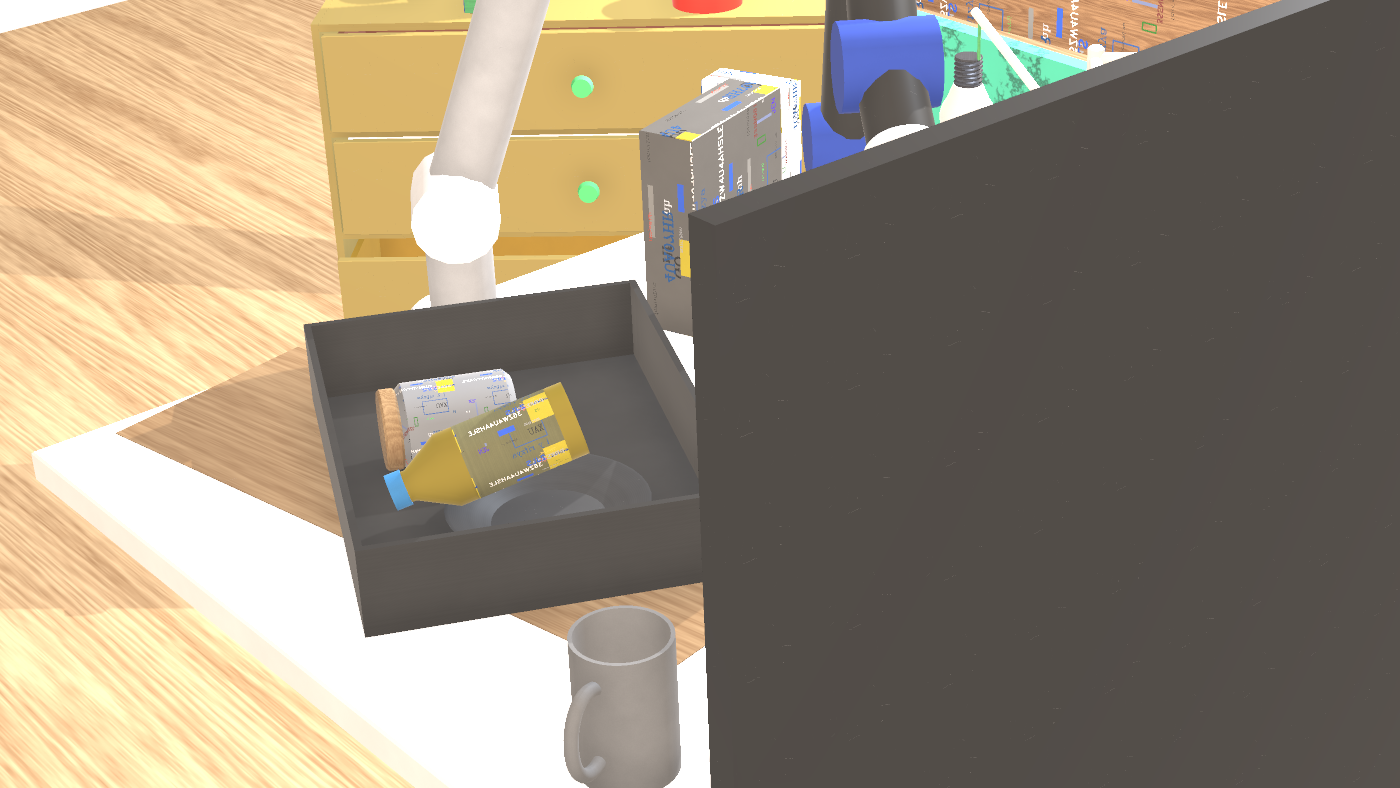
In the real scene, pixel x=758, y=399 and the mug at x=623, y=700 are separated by 40 centimeters, point to point.
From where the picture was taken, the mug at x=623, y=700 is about 147 centimeters away.
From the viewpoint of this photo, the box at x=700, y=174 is 205 centimeters away.
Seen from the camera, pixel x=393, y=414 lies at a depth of 186 centimeters.
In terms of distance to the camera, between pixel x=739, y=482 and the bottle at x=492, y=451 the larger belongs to the bottle at x=492, y=451.
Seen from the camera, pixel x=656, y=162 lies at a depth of 206 centimeters.
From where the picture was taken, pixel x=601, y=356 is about 208 centimeters away.
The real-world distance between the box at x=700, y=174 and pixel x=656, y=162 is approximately 4 centimeters.
